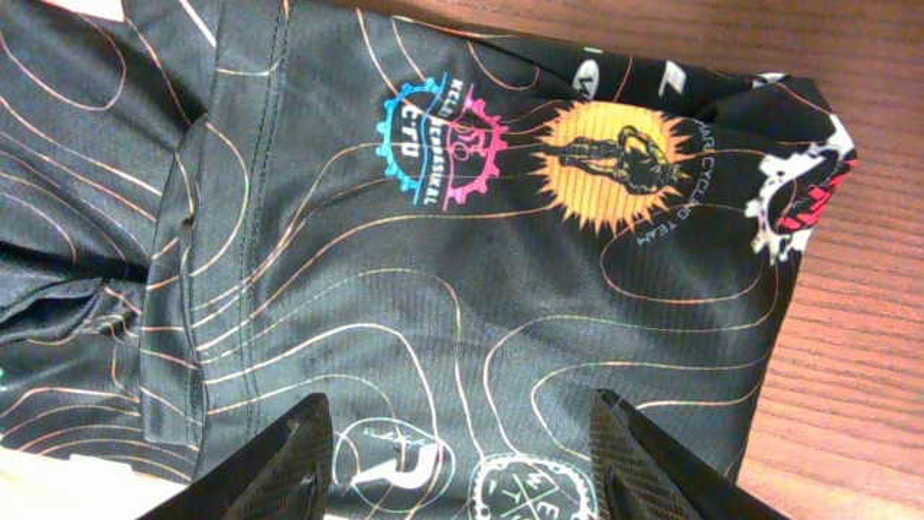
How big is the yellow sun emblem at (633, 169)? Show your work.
Physical size ≈ 3.8 cm
Edges: (545, 162), (683, 174)
Size in the image = √((683 - 545)² + (174 - 162)²) = 139 px
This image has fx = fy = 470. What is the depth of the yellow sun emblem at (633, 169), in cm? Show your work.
Depth = focal length · physical size / size in the image = 470 · 3.8 / 139 = 12.8 cm
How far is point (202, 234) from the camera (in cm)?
15.3
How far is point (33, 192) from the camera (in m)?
0.17
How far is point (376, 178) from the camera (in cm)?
14.6
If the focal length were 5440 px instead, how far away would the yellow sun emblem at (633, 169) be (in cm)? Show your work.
Depth = focal length · physical size / size in the image = 5440 · 3.8 / 139 = 148.7 cm
